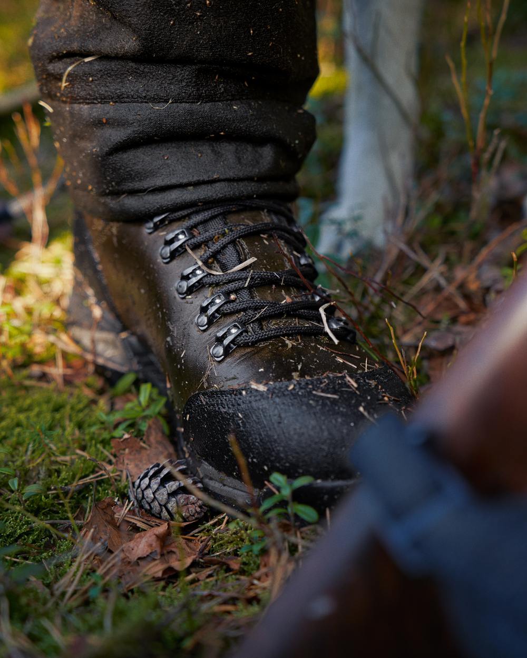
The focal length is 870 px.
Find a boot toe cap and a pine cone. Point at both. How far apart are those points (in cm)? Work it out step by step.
Boot toe cap: pixel (290, 425), depth ≈ 39.7 cm
Pine cone: pixel (167, 492), depth ≈ 42.8 cm
Gap across the image ≈ 7.0 cm
Depth gap = 42.8 - 39.7 = 3.1 cm
Distance = √(gap across the image² + depth gap²) = √(7.0² + 3.1²) = 7.7 cm
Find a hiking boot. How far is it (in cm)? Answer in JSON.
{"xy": [231, 342], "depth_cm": 43.4}
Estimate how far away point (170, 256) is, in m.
0.474
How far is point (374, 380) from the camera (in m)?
0.422
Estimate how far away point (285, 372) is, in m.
0.418
